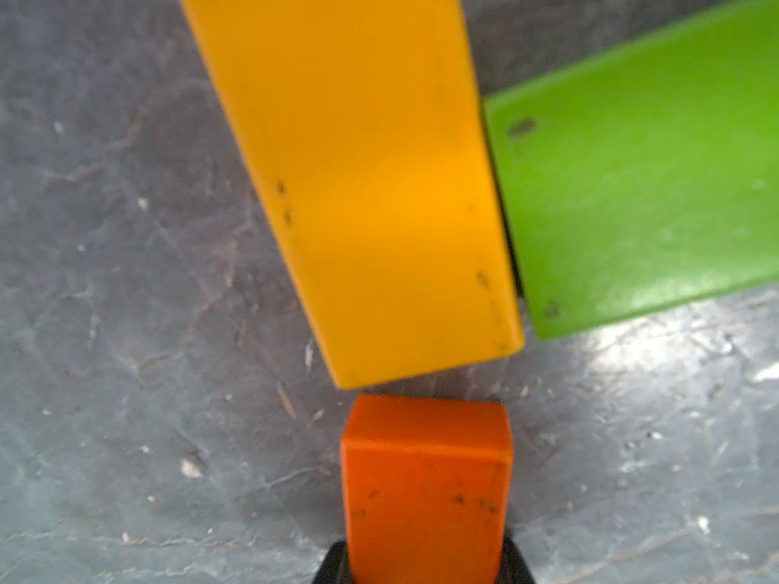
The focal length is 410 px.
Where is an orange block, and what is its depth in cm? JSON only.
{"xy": [426, 453], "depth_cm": 7.0}
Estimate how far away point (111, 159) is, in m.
0.066
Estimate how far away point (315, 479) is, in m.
0.091
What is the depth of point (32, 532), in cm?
10.9
